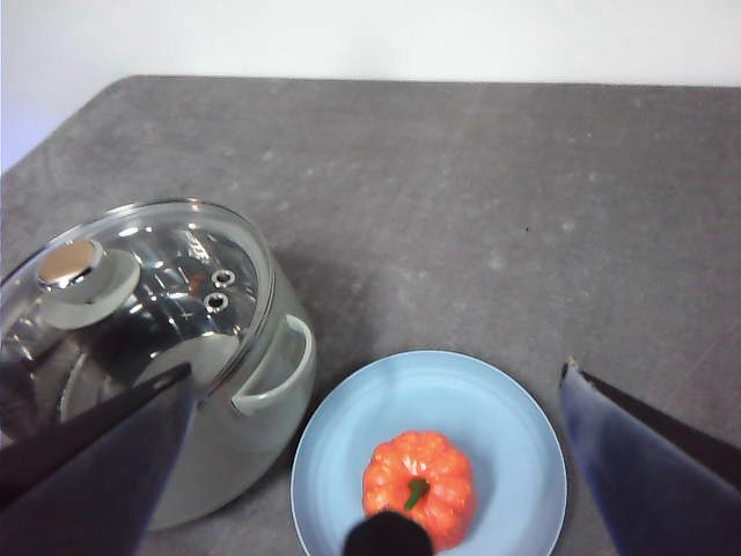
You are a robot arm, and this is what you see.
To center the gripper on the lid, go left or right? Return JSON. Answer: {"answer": "left"}
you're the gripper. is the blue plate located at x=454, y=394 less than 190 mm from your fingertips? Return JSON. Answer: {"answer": false}
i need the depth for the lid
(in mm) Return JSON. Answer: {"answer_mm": 497}
